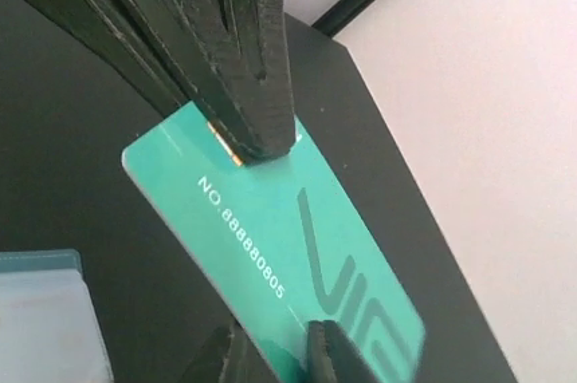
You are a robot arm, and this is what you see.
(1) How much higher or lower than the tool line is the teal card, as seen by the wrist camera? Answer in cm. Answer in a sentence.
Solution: It's 1.5 cm up.
